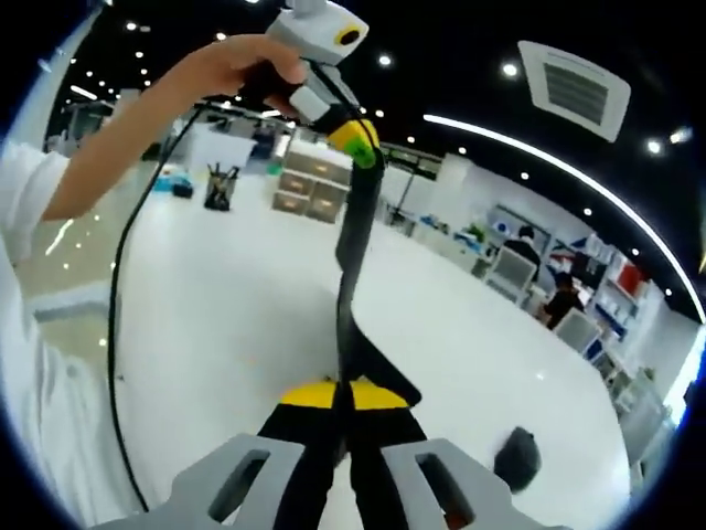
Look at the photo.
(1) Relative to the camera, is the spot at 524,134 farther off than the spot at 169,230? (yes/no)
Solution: Yes.
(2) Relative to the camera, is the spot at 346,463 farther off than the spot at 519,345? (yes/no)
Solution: No.
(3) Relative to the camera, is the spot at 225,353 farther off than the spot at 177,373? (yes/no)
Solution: Yes.
